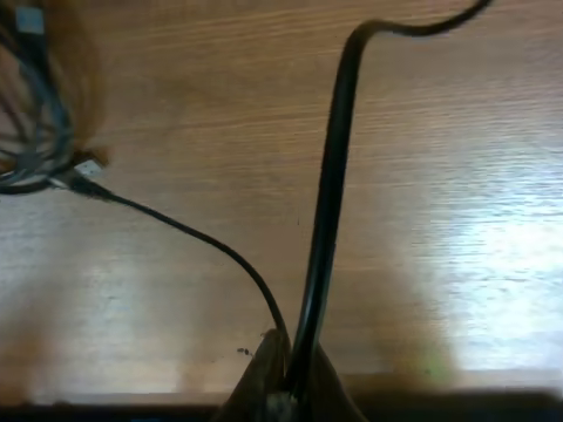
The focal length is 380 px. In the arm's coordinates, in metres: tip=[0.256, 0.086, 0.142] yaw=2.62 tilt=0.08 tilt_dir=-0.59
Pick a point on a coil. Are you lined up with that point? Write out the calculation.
Coil: pixel (6, 129)
Going straight down, the gripper lands at: (317, 165)
Gap right in the picture ~ -0.199 m
Gap up in the picture ~ 0.018 m
Picture right, in the arm's axes = (cos(yaw), sin(yaw)) = (cos(2.62), sin(2.62)) = (-0.867, 0.498)
Picture up, in the arm's axes = (-sin(yaw), cos(yaw)) = (-0.498, -0.867)
Move = gap right * picture right + gap up * picture up = -0.199 * (-0.867, 0.498) + 0.018 * (-0.498, -0.867) = (0.164, -0.115) m
Goal = tip + move = (0.256, 0.086) + (0.164, -0.115) = (0.420, -0.029) m
Distance to move = sqrt(0.164**2 + (-0.115)**2) = 0.200 m
Lined up (within 0.02 m)? 0.200 >= 0.02, so no
